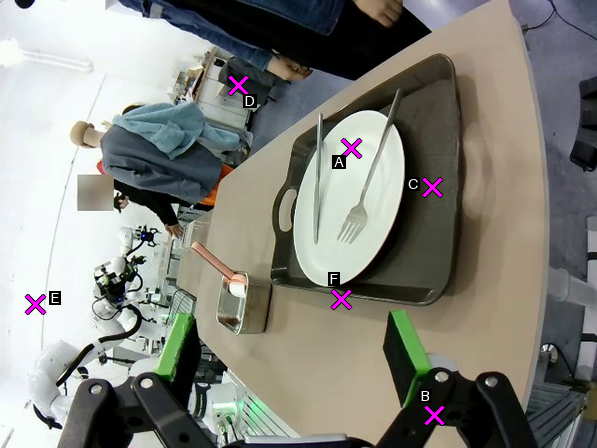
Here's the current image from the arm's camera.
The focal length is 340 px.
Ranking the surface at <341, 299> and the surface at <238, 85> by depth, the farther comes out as the surface at <238, 85>.
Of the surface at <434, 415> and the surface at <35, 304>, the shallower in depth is the surface at <434, 415>.
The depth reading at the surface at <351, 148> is 49.4cm.
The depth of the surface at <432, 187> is 35.2cm.
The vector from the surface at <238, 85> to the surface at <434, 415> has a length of 360.4cm.
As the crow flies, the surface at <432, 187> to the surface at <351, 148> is 17.4cm.
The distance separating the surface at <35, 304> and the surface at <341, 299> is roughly 439.0cm.
